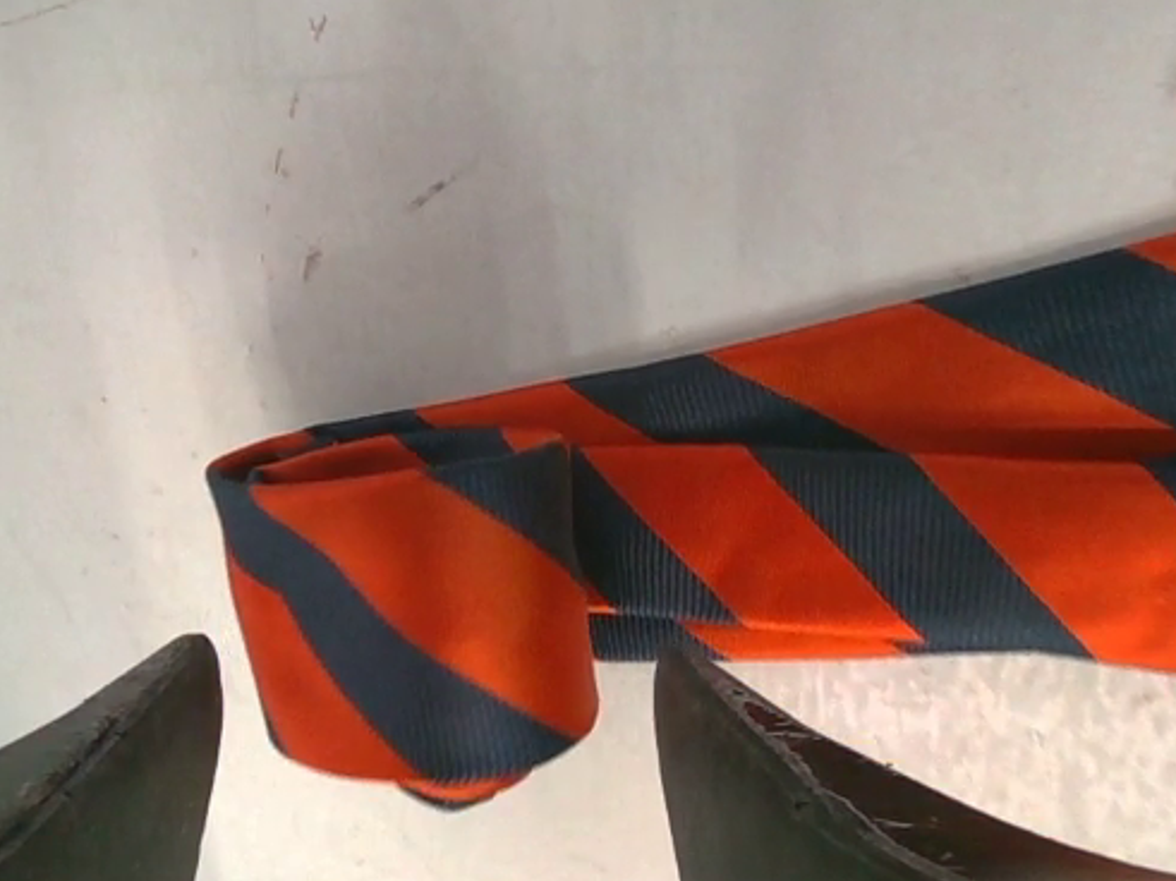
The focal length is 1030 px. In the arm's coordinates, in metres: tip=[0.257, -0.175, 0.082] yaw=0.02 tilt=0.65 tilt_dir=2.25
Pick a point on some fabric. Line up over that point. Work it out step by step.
Fabric: at (1095, 458)
Where the gripper would land: (465, 632)
Error right in the image ≈ 0.087 m
Error up in the image ≈ 0.026 m
Image right, in the arm's axes = (cos(yaw), sin(yaw)) = (cos(0.02), sin(0.02)) = (1.000, 0.020)
Image up, in the arm's axes = (-sin(yaw), cos(yaw)) = (-0.020, 1.000)
Move = error right × image right + error up × image up = 0.087 × (1.000, 0.020) + 0.026 × (-0.020, 1.000) = (0.086, 0.028) m
Goal = tip + move = (0.257, -0.175) + (0.086, 0.028) = (0.343, -0.147) m
Length of the move = √(0.086² + 0.028²) = 0.090 m
Lined up before the move (within 0.02 m)? 0.090 ≥ 0.02, so no
